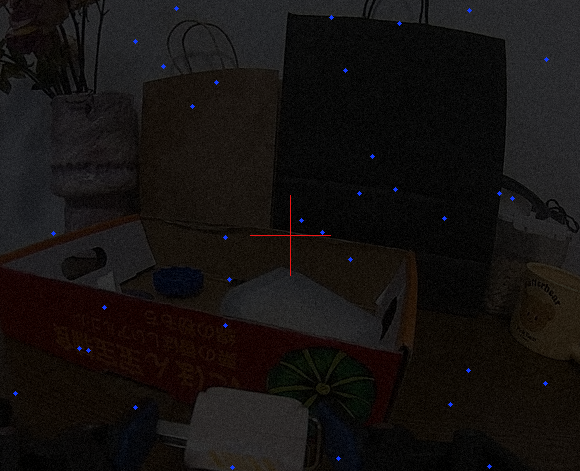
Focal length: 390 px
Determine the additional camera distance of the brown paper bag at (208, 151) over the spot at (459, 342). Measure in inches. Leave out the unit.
5.8

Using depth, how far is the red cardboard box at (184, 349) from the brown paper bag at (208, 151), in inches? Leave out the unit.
13.5

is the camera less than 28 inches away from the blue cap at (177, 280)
Yes

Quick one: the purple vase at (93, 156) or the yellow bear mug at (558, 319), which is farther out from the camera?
purple vase

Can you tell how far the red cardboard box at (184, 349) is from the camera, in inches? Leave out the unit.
8.6

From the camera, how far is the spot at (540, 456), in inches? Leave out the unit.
7.8

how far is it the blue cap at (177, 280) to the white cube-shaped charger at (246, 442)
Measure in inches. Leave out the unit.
11.9

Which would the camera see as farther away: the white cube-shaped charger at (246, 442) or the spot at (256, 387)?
spot at (256, 387)

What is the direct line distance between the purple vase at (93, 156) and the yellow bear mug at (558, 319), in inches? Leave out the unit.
23.2

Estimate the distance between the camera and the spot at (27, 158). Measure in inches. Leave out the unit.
25.5

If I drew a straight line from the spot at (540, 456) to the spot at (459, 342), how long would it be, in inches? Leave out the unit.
6.6

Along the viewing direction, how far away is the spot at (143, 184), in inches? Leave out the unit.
22.0

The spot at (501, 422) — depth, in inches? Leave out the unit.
9.3

